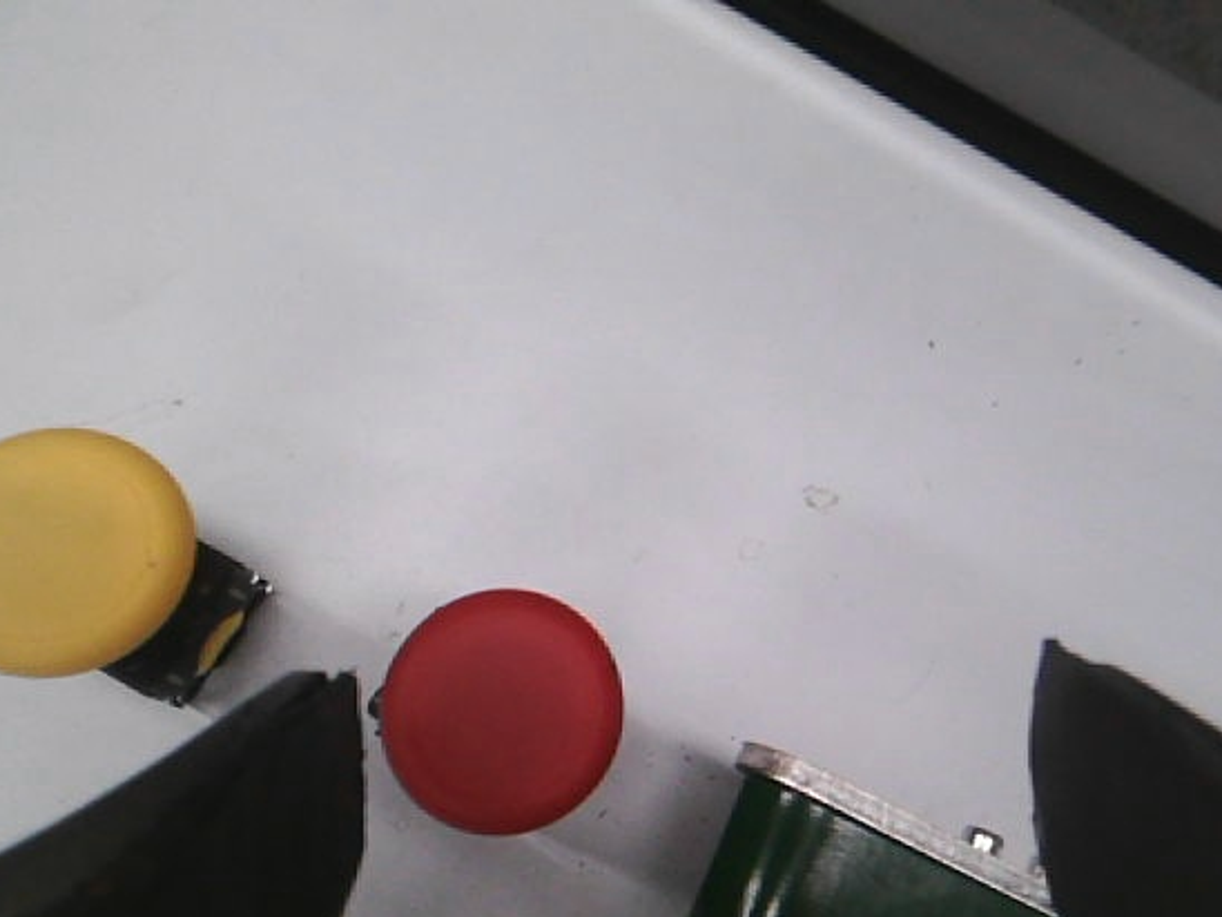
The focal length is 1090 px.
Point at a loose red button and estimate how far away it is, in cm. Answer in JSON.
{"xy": [502, 710], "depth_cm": 17.5}
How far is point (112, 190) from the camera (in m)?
0.258
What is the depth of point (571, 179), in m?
0.285
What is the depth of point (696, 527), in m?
0.267
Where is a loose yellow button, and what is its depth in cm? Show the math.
Location: (70, 549)
Endpoints: (98, 670), (139, 447)
Apparent size = √((139 − 98)² + (670 − 447)²) = 227 px
Physical size ≈ 3.5 cm
Distance = focal length × physical size / apparent size = 1090 × 3.5 / 227 = 16.8 cm
